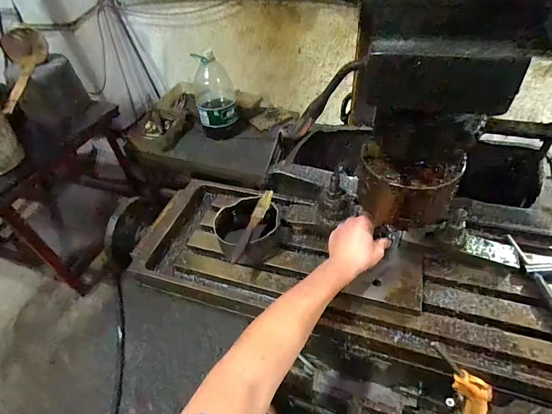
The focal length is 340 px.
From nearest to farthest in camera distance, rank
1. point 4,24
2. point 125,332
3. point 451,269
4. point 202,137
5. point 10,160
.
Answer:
point 451,269 < point 10,160 < point 125,332 < point 202,137 < point 4,24

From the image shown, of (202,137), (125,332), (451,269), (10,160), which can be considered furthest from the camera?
(202,137)

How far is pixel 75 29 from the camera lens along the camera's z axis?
66.58 inches

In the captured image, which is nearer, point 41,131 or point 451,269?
point 451,269

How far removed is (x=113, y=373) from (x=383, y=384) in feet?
3.732

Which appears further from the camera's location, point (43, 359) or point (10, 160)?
point (43, 359)

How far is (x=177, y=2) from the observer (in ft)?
5.282

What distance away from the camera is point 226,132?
154.3 cm

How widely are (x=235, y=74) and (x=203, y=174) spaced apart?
22.61 inches

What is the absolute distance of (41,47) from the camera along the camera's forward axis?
51.01 inches

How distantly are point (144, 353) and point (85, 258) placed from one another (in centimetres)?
60.8

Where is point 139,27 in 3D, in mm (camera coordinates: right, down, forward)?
(-734, -970, 1826)

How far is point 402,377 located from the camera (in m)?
0.573

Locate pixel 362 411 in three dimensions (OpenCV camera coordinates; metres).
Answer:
(0.145, 0.344, 0.570)

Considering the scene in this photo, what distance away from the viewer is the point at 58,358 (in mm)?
1510

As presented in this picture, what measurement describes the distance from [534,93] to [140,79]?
1931 mm

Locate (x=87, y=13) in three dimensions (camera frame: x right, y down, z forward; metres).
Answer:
(-0.943, -0.968, 1.697)

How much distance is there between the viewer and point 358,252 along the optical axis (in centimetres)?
46.7

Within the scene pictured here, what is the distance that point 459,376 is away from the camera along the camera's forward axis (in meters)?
0.439

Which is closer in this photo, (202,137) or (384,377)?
(384,377)

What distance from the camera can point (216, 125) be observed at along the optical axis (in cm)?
151.6

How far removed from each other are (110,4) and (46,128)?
0.807 meters

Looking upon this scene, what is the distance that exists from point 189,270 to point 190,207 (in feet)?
0.530
